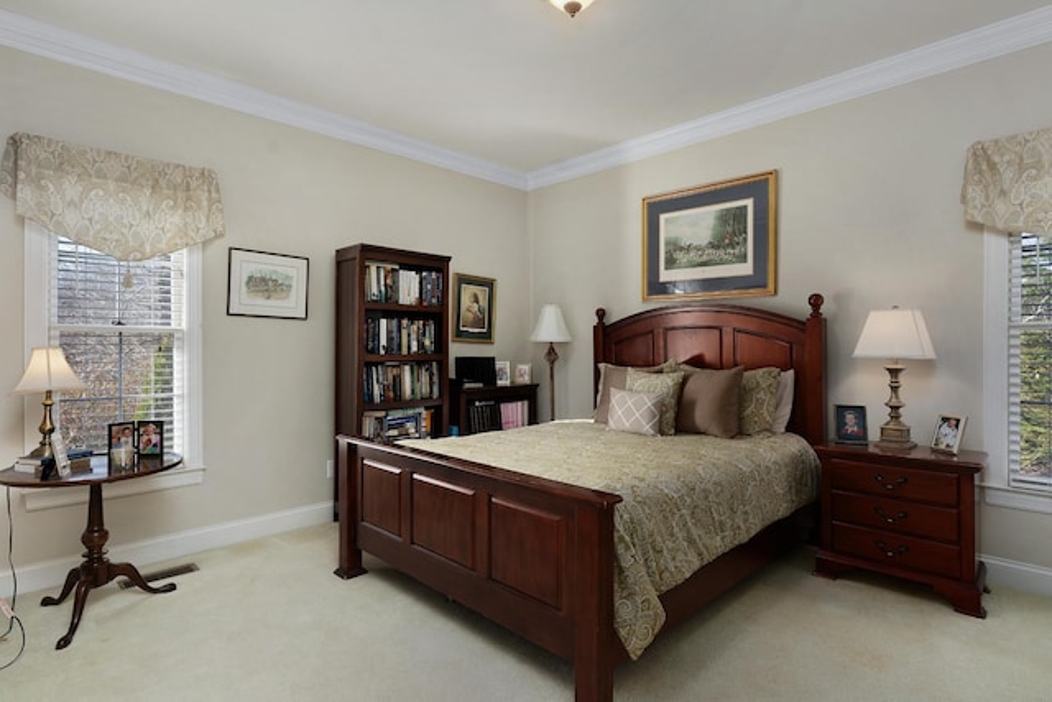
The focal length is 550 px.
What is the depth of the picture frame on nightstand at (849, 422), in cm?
318.8
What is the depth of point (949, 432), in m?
2.838
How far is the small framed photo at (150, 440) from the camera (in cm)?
278.3
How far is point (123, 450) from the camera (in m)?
2.652
